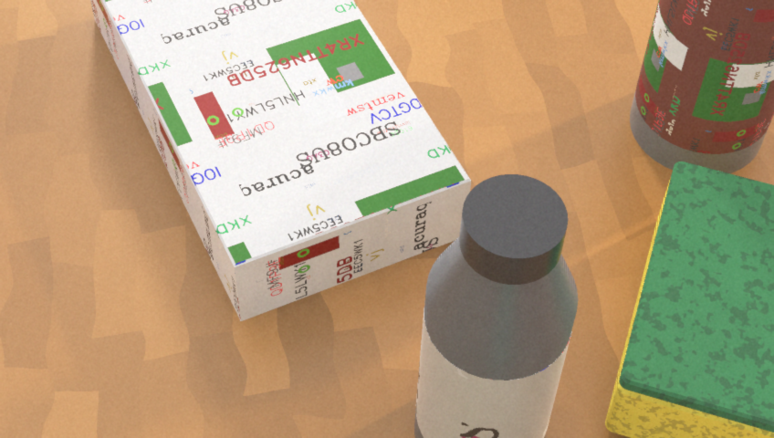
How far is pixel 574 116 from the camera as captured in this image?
569 mm

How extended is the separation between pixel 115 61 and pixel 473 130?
0.16 meters

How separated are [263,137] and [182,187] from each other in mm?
42

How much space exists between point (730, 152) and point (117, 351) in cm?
25.8

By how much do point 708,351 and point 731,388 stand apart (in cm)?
1.5

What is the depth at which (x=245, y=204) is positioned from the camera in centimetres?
48.9

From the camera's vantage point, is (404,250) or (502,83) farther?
(502,83)

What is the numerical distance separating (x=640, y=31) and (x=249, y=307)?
0.23m

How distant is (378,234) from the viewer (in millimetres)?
498

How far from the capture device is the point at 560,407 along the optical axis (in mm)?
483

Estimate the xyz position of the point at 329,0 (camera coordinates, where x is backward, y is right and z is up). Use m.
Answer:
(-0.555, -0.024, 0.092)

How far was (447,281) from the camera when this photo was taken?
1.285 ft

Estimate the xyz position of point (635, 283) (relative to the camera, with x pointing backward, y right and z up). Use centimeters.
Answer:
(-51.7, 9.8, -2.5)

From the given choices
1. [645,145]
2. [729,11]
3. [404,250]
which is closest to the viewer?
[729,11]

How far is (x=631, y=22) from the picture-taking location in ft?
1.98

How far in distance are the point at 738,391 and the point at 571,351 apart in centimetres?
7.2

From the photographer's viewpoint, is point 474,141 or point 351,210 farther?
point 474,141

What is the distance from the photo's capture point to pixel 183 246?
1.715ft

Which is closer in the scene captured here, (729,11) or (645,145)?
(729,11)

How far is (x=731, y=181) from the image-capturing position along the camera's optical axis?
50.1 cm

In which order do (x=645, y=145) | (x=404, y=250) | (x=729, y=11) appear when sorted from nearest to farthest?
(x=729, y=11) → (x=404, y=250) → (x=645, y=145)

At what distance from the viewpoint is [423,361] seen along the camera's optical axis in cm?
42.8

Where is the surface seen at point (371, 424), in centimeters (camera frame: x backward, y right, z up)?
(-47.7, -0.6, -7.5)
